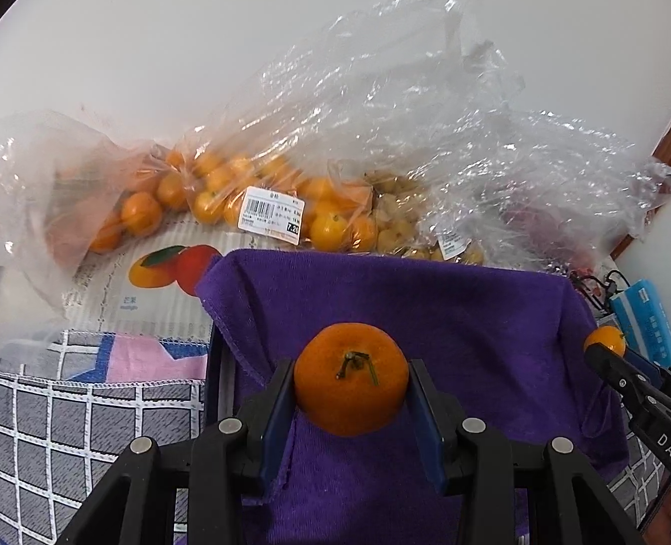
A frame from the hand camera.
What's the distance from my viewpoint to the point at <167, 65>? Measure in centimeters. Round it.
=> Approx. 21 cm
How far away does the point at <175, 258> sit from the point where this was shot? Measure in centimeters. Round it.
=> Approx. 23 cm
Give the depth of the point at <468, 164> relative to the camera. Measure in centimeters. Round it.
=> Approx. 23 cm
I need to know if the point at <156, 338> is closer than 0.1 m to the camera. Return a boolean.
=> False
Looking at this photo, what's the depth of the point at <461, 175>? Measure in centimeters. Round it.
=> Approx. 23 cm
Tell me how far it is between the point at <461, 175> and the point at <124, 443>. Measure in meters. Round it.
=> Approx. 0.32 m
